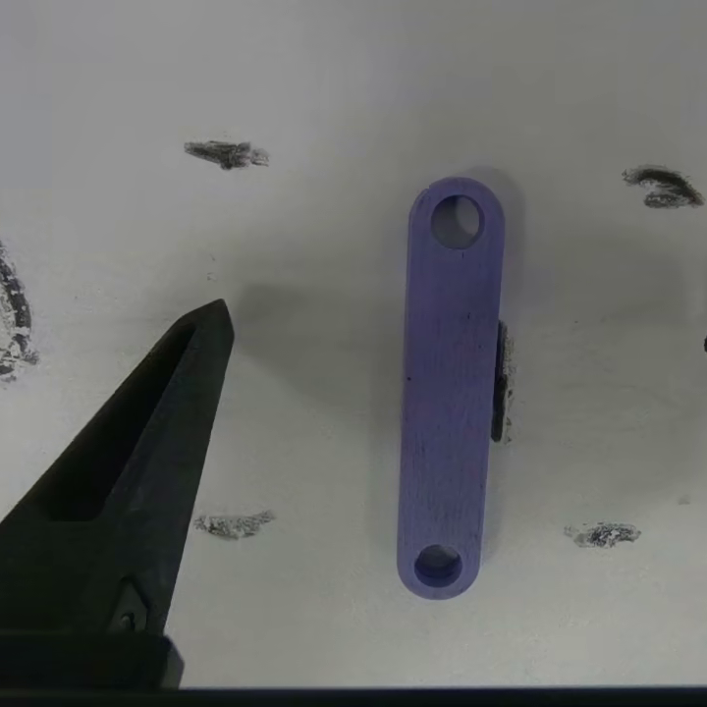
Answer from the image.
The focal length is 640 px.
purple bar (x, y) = column 450, row 393
